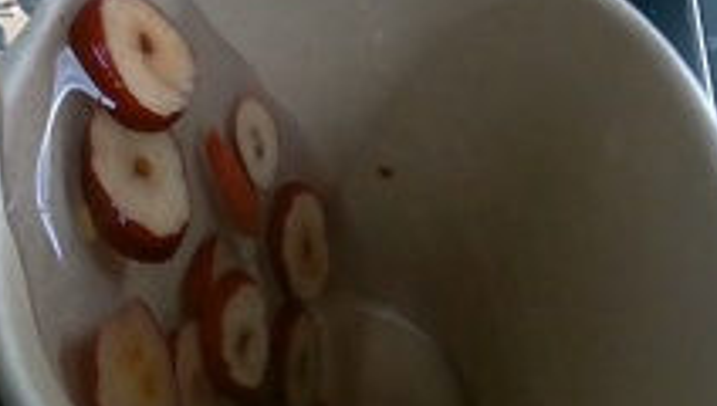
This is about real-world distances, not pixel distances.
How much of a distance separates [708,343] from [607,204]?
0.069 ft

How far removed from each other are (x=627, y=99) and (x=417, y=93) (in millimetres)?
34

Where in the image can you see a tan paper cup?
(424, 231)

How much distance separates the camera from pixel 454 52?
104 millimetres

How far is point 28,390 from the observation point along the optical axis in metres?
0.059

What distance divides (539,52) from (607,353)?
0.121ft

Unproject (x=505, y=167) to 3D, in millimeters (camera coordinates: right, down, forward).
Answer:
(20, -5, 108)

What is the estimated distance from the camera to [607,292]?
0.303 feet

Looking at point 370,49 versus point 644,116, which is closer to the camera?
point 644,116

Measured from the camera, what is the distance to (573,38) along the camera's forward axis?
0.301 ft

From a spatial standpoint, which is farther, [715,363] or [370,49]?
[370,49]

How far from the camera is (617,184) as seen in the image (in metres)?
0.091

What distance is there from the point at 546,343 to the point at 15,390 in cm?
7.0

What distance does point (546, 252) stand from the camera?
0.336 ft

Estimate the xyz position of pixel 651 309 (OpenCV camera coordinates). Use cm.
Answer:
(3.1, 1.1, 8.5)

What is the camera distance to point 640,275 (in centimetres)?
8.7

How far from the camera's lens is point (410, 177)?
0.126m
